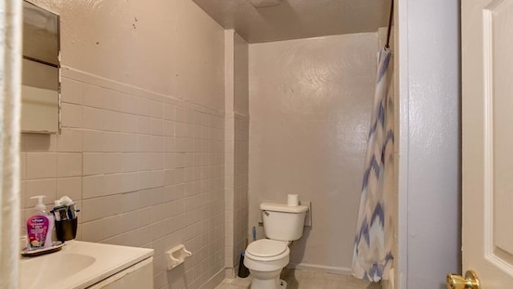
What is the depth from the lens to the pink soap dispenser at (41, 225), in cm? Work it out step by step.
Opposite edges: (39, 195), (39, 248)
Real span parallel to the image plane: about 19.4 cm
Apparent span = 248 - 195 = 53 px
Focal length: about 280 px
Depth = focal length * real span / apparent span = 280 * 19.4 / 53 = 102.5 cm
